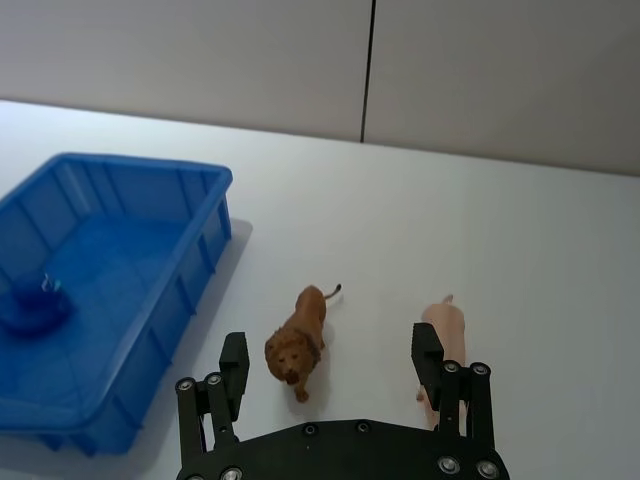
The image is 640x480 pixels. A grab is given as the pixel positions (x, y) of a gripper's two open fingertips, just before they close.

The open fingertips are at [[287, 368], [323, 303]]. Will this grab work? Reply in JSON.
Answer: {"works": false, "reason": "too_narrow"}

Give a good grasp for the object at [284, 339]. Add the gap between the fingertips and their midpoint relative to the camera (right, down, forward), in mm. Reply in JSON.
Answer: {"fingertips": [[270, 328], [339, 351]], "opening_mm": 51, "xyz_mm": [-10, 68, 268]}

